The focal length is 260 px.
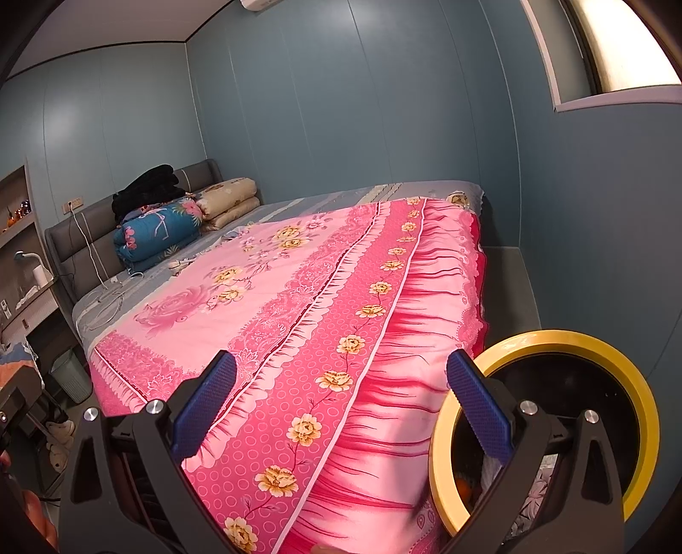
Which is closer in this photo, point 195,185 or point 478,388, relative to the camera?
point 478,388

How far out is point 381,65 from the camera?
4.204 ft

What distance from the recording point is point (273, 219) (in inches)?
60.99

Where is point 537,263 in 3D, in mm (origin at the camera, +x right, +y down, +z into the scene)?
(964, -67, 1039)

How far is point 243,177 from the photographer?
6.916 ft

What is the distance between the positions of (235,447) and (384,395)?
0.215 meters

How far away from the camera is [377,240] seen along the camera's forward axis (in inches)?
31.15

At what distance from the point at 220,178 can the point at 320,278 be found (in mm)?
2280

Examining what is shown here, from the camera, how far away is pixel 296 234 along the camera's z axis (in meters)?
1.055

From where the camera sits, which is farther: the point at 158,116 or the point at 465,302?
the point at 158,116

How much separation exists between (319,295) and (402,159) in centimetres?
136.7

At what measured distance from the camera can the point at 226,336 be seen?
541 mm

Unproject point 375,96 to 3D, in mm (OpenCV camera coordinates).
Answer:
(214, -1187, 1428)

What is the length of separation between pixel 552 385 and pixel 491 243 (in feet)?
5.252

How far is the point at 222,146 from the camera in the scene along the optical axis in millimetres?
2163

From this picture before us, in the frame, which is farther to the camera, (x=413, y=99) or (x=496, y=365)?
(x=413, y=99)

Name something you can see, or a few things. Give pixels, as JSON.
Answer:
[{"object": "yellow-rimmed bin", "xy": [597, 341]}]

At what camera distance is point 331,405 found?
1.064 ft
